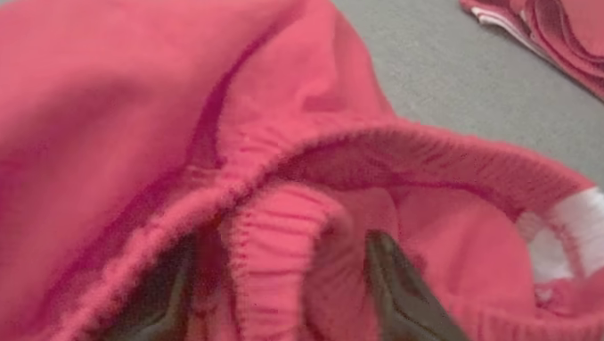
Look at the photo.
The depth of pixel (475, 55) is 27.8 centimetres.
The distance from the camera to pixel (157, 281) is 8.2 centimetres.
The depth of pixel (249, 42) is 11.0 centimetres.
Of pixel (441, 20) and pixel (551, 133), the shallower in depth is pixel (551, 133).
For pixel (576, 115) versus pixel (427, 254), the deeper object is pixel (576, 115).
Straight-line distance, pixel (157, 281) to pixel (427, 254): 6.3 centimetres.
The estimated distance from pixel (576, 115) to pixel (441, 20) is 10.4 centimetres.
